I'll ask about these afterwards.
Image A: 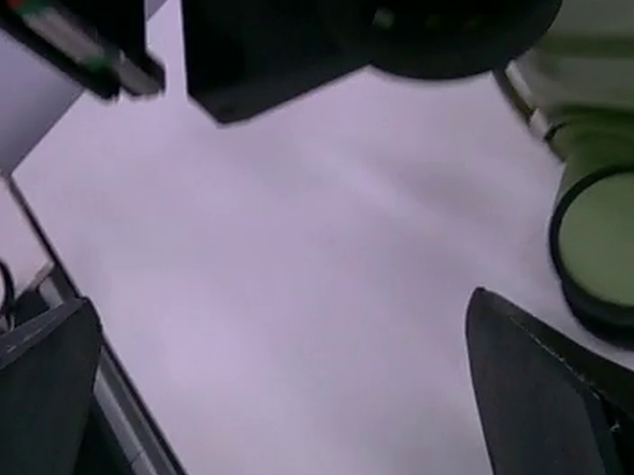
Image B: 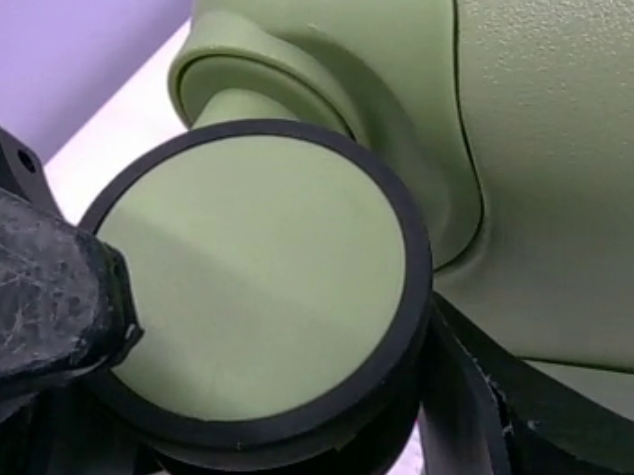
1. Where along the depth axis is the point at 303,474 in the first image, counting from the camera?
31 cm
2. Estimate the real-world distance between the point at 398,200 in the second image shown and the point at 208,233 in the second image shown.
3 cm
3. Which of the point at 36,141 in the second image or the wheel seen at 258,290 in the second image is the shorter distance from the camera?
the wheel seen at 258,290 in the second image
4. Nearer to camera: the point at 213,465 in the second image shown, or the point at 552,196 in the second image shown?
the point at 213,465 in the second image shown
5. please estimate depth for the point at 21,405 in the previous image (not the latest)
11 cm
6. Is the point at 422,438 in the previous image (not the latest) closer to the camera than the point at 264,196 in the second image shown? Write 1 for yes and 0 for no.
0
